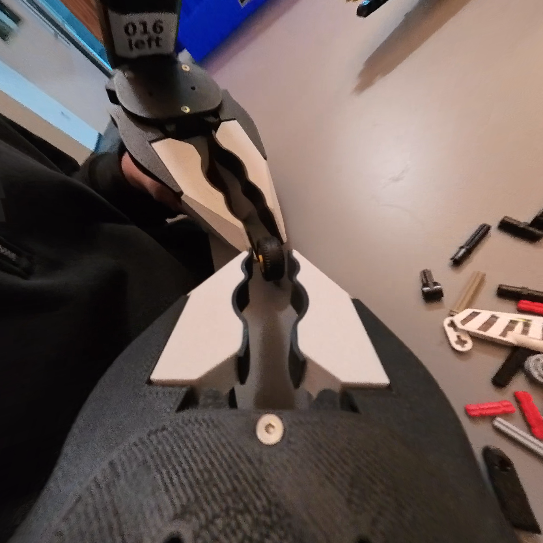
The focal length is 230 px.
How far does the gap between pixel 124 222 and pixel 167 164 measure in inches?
4.91

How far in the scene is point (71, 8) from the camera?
1156mm

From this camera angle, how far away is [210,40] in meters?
0.390

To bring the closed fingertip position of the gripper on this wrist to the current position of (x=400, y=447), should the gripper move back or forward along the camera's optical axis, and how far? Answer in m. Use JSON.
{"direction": "back", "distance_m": 0.105}

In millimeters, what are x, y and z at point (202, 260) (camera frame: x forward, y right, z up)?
(231, -70, 11)

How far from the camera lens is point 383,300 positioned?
0.131 meters

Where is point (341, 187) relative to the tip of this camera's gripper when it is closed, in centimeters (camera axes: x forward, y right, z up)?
(1.8, 5.2, 4.9)

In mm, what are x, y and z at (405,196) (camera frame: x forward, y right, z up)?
(144, 85, 47)

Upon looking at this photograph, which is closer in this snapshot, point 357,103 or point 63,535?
point 63,535

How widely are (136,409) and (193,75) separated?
0.215 m

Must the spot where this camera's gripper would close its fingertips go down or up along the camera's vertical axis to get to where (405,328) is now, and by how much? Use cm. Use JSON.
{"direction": "down", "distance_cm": 4.5}

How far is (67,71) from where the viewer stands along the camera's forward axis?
3.267 metres

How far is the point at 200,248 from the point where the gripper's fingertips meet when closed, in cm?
11.5

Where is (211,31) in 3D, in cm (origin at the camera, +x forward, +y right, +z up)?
(38.0, -10.1, 40.0)

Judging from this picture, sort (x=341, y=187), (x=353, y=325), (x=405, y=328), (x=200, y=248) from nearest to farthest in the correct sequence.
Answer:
1. (x=353, y=325)
2. (x=405, y=328)
3. (x=341, y=187)
4. (x=200, y=248)

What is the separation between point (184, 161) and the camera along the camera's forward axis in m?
0.152

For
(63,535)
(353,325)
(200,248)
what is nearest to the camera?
(63,535)

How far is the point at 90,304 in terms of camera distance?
0.165 metres

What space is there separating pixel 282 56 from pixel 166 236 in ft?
0.844

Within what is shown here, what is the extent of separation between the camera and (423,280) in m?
0.119

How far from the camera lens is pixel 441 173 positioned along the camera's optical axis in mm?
137

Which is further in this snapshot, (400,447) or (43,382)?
(43,382)

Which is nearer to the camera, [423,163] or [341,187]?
[423,163]

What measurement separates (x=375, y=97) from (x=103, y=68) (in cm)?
542.5

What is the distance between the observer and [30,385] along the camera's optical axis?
0.411 feet

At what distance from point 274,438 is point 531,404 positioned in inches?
4.18

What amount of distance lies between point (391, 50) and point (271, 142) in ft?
0.398
